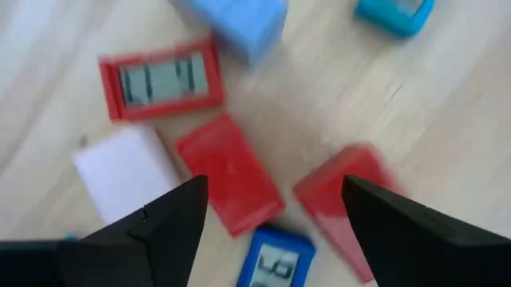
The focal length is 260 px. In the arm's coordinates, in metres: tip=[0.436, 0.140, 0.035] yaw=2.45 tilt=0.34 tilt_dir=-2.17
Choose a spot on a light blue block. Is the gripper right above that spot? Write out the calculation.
Light blue block: pixel (240, 23)
Spot straight below the gripper: (274, 173)
Offset right in the image ≈ -0.016 m
Offset up in the image ≈ 0.066 m
Image right, in the arm's axes = (cos(yaw), sin(yaw)) = (cos(2.45), sin(2.45)) = (-0.770, 0.638)
Image up, in the arm's axes = (-sin(yaw), cos(yaw)) = (-0.638, -0.770)
Move = offset right * image right + offset up * image up = -0.016 * (-0.770, 0.638) + 0.066 * (-0.638, -0.770) = (-0.030, -0.061) m
Goal = tip + move = (0.436, 0.140) + (-0.030, -0.061) = (0.406, 0.079) m
Length of the move = sqrt((-0.030)^2 + (-0.061)^2) = 0.068 m
Lined up (within 0.02 m)? 0.068 >= 0.02, so no
